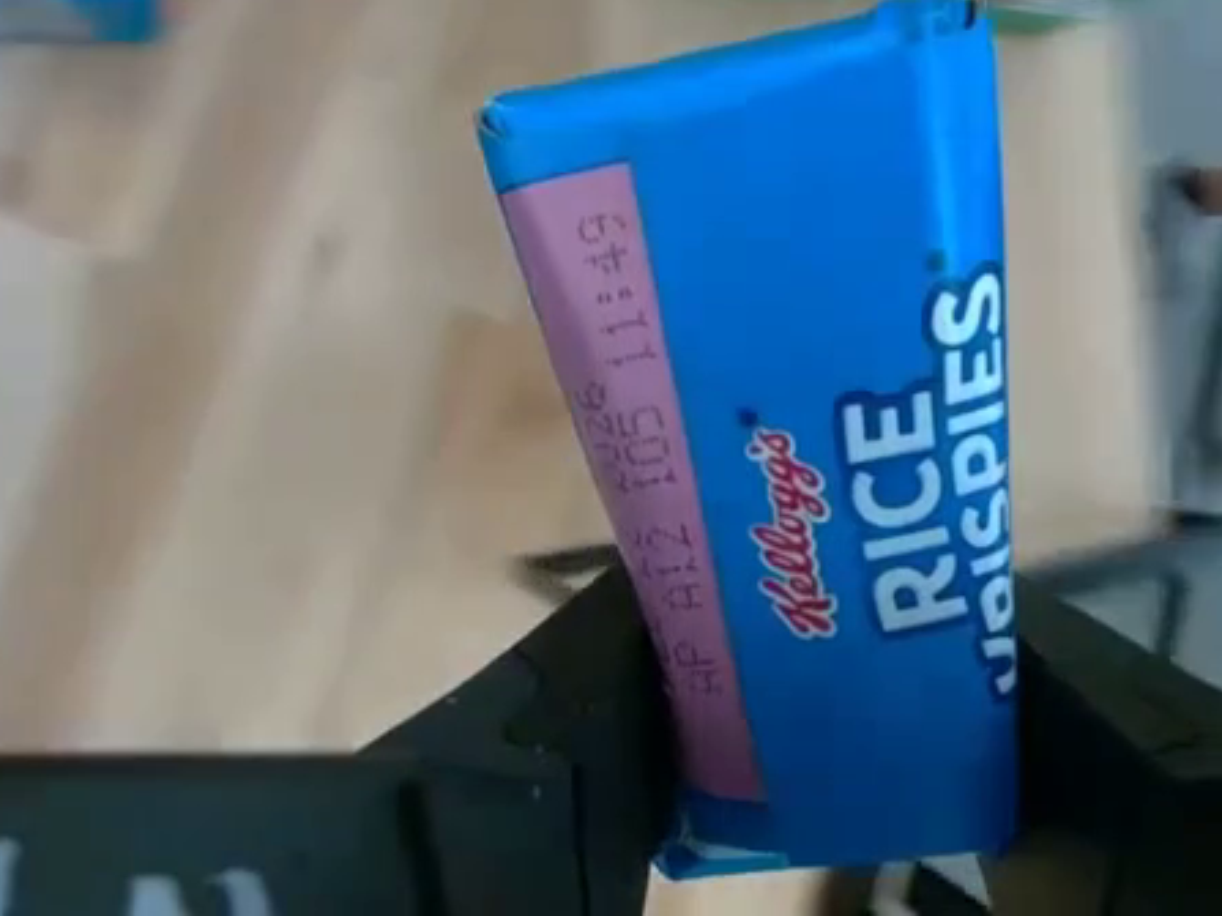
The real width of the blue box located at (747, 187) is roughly 1.3 inches.
